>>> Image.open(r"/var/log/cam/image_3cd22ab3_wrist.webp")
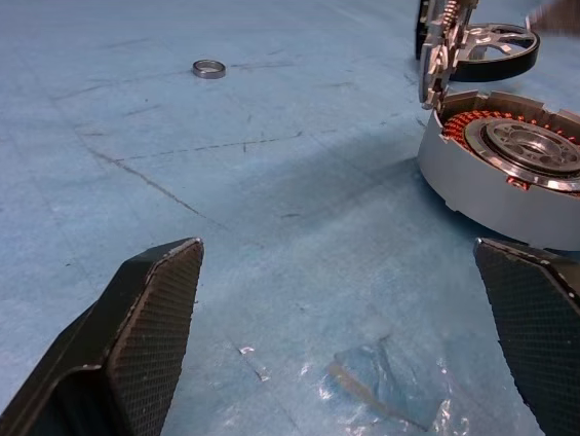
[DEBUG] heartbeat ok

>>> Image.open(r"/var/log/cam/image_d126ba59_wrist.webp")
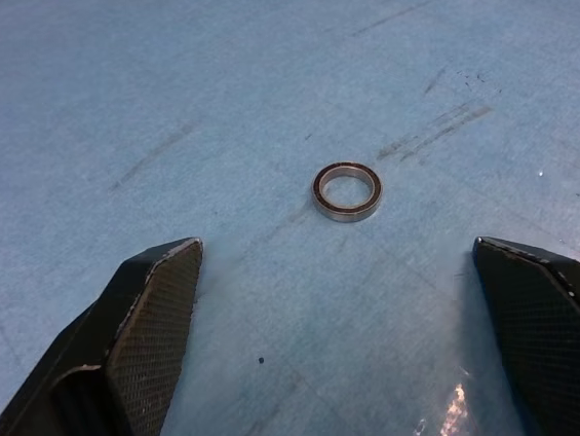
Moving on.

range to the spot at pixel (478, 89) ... 14 cm
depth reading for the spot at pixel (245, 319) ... 10 cm
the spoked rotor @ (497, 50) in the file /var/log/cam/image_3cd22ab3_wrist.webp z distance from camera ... 30 cm
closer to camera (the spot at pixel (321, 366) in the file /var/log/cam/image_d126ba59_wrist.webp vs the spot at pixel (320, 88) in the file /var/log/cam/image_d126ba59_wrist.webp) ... the spot at pixel (321, 366) in the file /var/log/cam/image_d126ba59_wrist.webp
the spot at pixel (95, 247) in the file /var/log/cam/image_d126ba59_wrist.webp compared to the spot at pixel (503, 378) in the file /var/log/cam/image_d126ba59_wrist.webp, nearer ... the spot at pixel (503, 378) in the file /var/log/cam/image_d126ba59_wrist.webp
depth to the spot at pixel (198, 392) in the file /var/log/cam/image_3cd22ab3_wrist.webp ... 11 cm
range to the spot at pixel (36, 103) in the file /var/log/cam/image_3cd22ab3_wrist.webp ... 21 cm
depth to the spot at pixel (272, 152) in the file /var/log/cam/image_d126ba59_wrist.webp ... 14 cm
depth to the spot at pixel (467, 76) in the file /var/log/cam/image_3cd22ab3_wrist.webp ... 28 cm
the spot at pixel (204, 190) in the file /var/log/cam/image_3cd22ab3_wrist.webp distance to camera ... 17 cm
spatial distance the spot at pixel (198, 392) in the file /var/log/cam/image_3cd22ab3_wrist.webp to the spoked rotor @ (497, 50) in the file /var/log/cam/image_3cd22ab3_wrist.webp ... 32 cm
